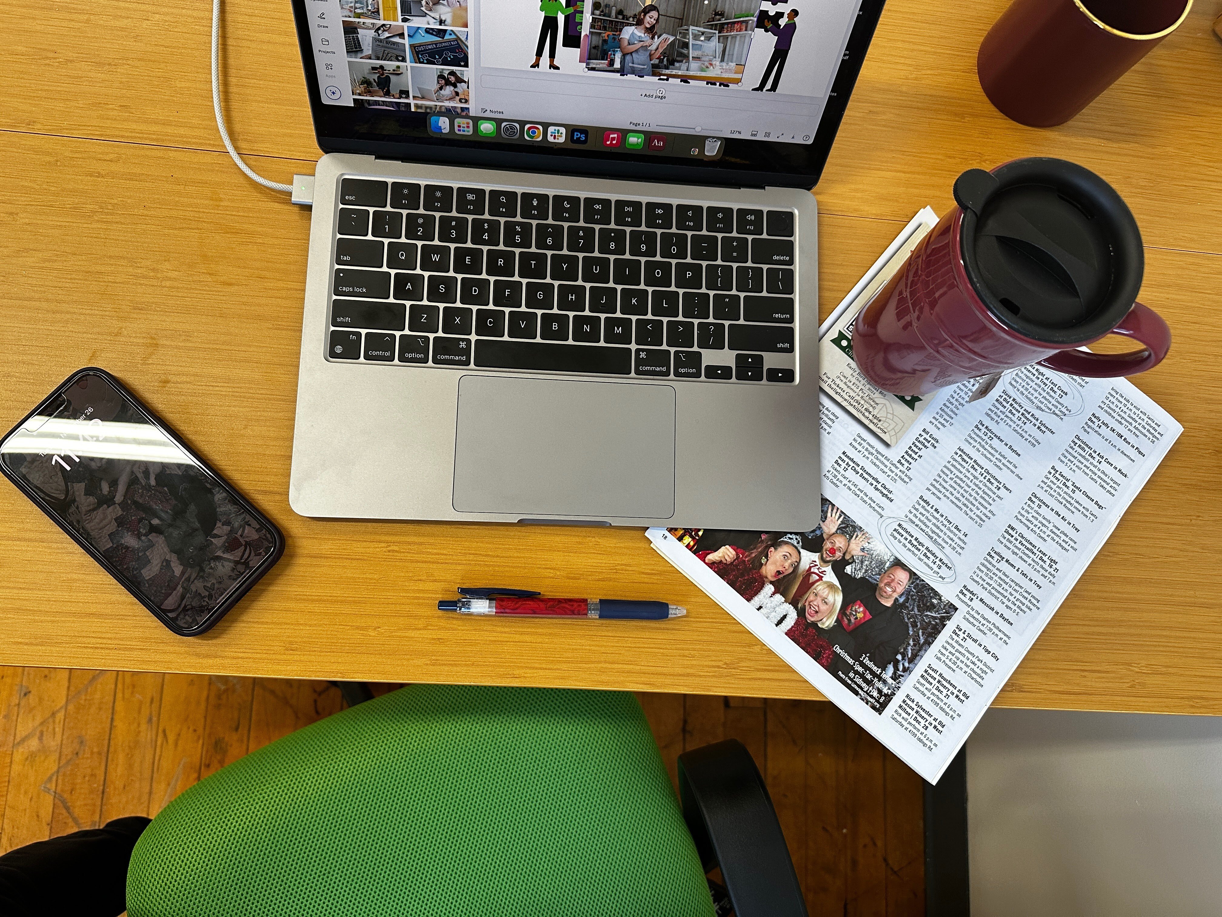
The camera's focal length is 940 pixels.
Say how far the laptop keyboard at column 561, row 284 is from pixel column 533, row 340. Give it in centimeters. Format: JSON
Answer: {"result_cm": 3.8}
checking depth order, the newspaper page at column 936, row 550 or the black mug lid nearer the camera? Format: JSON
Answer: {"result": "black mug lid"}
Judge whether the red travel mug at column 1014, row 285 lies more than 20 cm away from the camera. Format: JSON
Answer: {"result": true}
